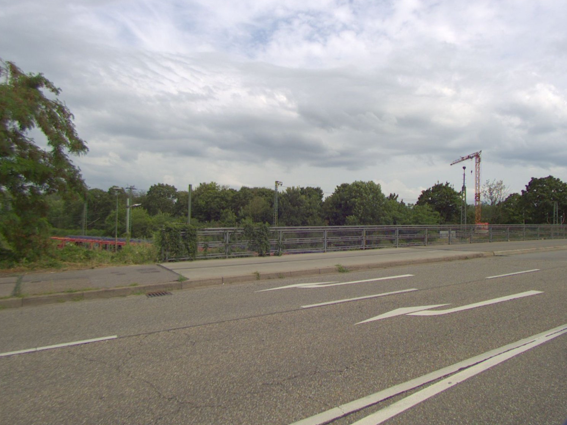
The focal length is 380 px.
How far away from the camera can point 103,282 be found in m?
8.52

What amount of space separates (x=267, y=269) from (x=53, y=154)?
6.20 meters

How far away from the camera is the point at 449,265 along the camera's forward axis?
12.2 m

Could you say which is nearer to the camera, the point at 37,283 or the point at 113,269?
the point at 37,283

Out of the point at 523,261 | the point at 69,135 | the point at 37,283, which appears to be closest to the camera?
the point at 37,283

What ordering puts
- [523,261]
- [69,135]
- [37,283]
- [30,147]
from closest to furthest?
[37,283]
[69,135]
[30,147]
[523,261]

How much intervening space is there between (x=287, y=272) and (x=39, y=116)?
7549 millimetres

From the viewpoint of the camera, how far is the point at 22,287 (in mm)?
7440

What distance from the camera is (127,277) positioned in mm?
9088

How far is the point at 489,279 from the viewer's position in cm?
910

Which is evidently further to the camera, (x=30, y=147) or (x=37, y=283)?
(x=30, y=147)

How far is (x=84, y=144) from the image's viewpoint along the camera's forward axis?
1120 cm

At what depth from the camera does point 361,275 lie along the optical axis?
33.3 ft

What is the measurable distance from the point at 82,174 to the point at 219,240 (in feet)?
15.4

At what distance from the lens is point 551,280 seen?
8.74 m

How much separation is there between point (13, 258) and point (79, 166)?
130 inches

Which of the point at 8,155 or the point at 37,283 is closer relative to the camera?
the point at 37,283

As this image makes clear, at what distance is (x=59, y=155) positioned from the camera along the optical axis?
388 inches

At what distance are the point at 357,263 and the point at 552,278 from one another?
16.7 feet

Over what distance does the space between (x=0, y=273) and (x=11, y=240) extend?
1.86 m

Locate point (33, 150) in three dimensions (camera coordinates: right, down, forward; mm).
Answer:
(-7422, -1775, 11390)

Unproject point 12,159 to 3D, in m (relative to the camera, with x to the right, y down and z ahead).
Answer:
(-7.08, -1.33, 10.03)

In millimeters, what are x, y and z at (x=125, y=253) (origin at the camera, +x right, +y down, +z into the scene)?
(-5133, 1270, 12382)
